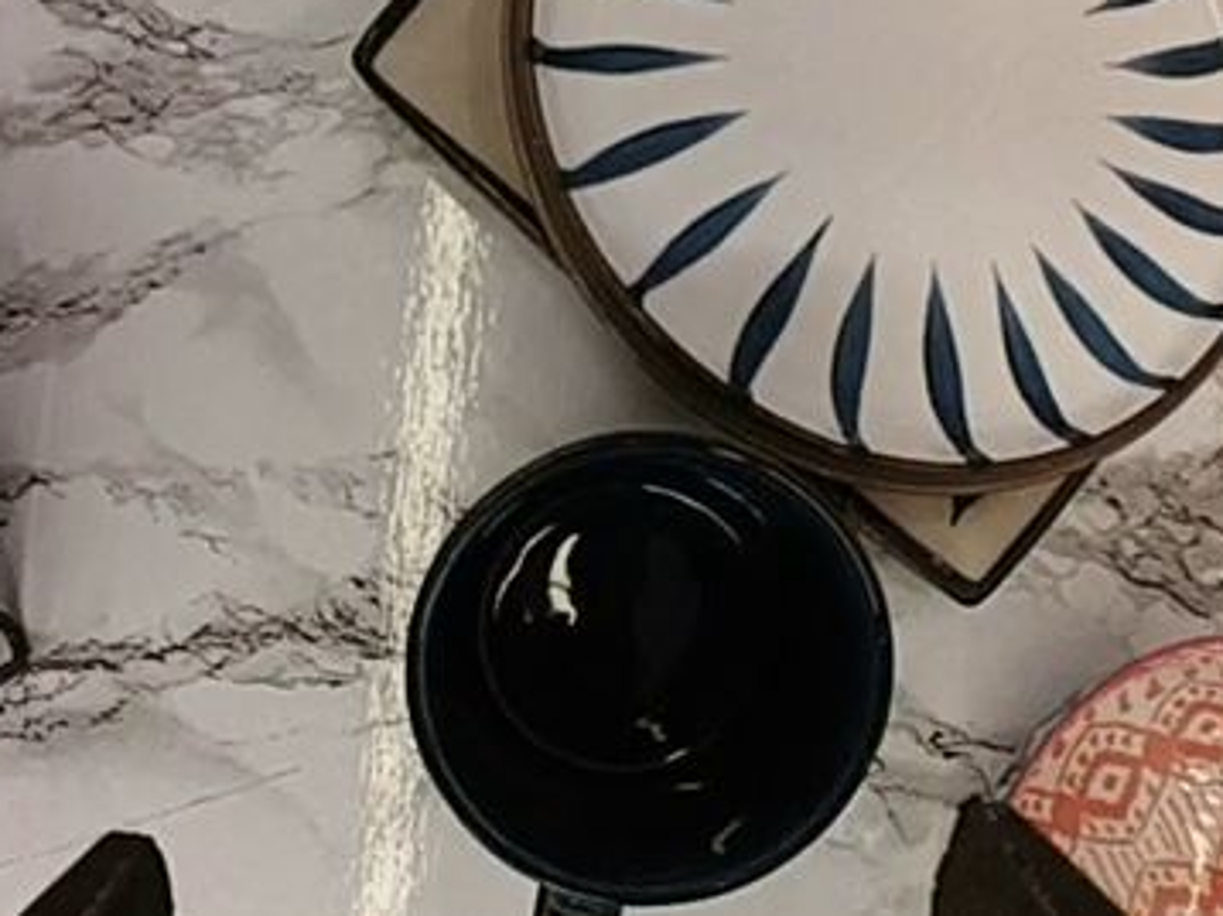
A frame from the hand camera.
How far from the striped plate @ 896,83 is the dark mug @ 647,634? 14.9 centimetres
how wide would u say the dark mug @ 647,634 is 8.7 centimetres
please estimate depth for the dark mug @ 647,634 28.1 centimetres
